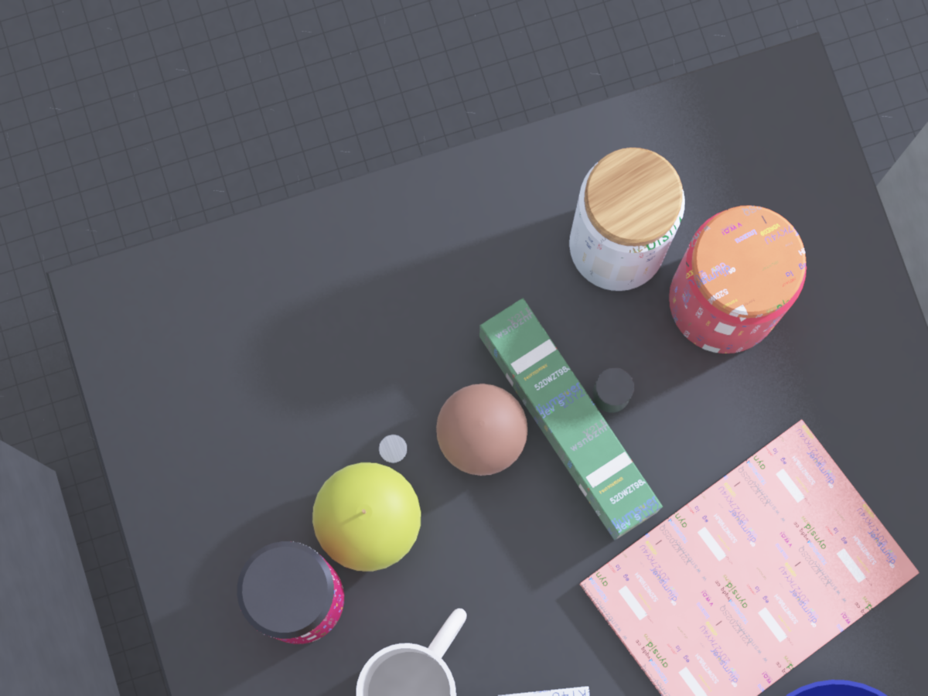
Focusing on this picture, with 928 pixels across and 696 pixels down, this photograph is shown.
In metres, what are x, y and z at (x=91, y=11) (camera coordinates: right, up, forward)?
(-0.469, 0.423, 2.510)

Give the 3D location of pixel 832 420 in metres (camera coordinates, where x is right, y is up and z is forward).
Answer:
(0.276, -0.054, 1.492)

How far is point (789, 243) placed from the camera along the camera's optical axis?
1372 millimetres

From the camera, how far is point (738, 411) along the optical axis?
4.900ft

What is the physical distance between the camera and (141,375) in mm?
1498

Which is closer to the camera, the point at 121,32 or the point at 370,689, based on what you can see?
the point at 370,689

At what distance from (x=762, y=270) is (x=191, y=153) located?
1250 mm

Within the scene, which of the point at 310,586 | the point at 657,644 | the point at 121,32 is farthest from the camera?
the point at 121,32

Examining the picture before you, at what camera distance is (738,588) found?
1.456m

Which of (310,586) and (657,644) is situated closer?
(310,586)

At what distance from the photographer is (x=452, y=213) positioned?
59.85 inches

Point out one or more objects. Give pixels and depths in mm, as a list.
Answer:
- can (290, 593): 1348 mm
- box (569, 419): 1444 mm

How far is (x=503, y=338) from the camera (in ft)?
4.773

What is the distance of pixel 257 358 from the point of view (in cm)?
150.1

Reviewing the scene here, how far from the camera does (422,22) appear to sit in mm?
2508

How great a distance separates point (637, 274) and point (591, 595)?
0.777 ft

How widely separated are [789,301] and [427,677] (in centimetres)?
37.9

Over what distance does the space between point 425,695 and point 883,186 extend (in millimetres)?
1063
